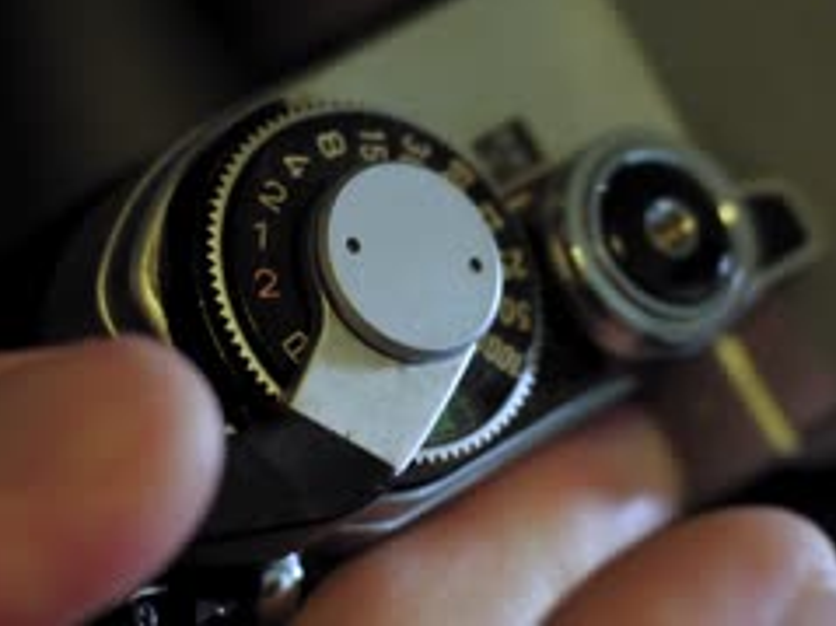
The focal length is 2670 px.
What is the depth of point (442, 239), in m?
0.182
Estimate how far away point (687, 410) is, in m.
0.214
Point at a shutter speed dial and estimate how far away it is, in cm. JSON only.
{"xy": [355, 264], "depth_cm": 17.9}
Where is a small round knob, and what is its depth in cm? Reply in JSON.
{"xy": [652, 246], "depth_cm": 19.9}
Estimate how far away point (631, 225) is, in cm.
19.9
